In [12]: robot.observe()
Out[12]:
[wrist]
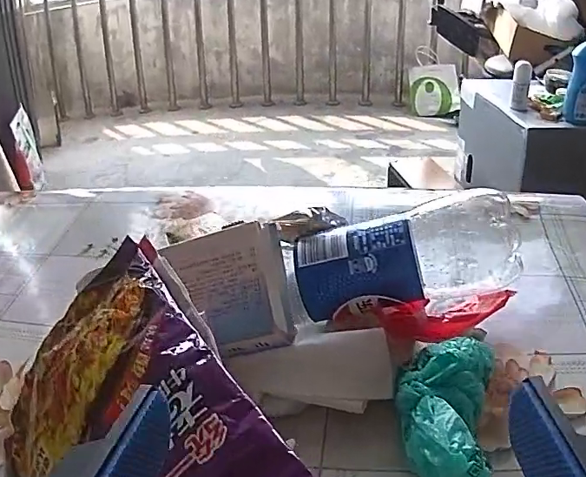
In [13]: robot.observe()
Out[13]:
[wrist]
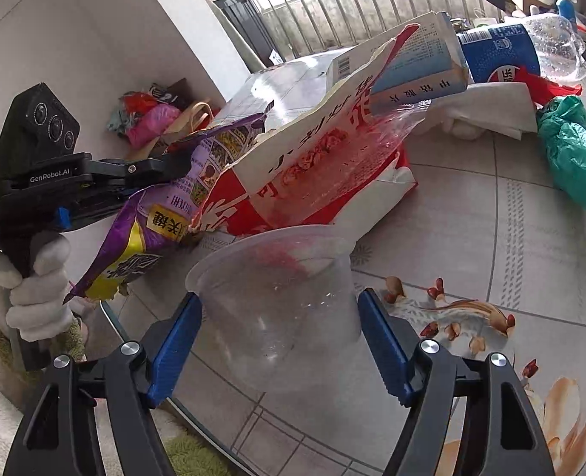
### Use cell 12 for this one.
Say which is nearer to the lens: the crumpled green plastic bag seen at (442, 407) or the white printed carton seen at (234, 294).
crumpled green plastic bag

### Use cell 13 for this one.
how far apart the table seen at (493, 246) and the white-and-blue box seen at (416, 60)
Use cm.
16.3

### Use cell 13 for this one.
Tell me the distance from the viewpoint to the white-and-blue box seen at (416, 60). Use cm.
16.8

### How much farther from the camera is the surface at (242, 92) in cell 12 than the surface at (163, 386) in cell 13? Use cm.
241.0

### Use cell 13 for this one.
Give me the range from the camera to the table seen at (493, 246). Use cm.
13.2

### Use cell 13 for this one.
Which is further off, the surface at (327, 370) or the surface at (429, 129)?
surface at (429, 129)

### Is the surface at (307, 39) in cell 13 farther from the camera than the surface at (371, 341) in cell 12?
yes

